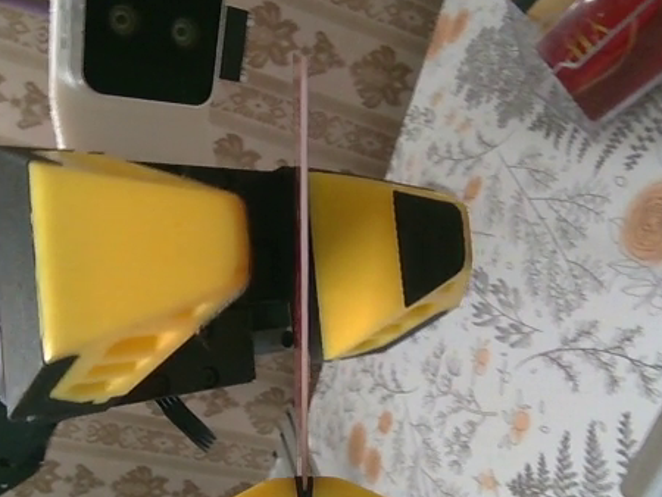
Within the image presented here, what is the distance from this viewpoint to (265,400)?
714mm

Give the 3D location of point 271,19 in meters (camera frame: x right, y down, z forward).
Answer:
(-0.064, -0.240, 0.618)

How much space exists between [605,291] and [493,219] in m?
0.122

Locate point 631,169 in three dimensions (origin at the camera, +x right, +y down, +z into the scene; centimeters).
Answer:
(15.5, -4.0, 30.7)

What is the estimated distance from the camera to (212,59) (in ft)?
0.565

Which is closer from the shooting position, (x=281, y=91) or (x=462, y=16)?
(x=462, y=16)

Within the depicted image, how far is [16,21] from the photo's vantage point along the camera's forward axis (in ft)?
1.814

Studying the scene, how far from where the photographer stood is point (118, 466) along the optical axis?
67.6cm

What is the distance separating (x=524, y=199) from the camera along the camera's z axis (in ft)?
1.264

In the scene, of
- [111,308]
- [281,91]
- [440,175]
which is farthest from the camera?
[281,91]

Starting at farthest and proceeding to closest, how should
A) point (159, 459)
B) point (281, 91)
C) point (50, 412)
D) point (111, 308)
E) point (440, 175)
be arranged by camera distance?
point (159, 459) → point (281, 91) → point (440, 175) → point (50, 412) → point (111, 308)

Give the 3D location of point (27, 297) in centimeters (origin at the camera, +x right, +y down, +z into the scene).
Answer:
(-5.4, 0.9, 9.8)

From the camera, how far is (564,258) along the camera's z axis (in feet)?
1.098

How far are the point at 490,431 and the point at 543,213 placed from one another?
0.451ft

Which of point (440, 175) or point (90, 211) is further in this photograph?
point (440, 175)

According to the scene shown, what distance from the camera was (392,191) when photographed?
0.144 meters

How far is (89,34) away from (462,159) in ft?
1.200

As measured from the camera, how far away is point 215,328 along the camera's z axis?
0.170m

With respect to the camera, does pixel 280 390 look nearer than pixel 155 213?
No

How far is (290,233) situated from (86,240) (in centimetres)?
10.0

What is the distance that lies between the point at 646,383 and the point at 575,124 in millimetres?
165

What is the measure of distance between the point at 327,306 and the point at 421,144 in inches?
16.54

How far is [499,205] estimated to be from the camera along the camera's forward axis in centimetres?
40.9
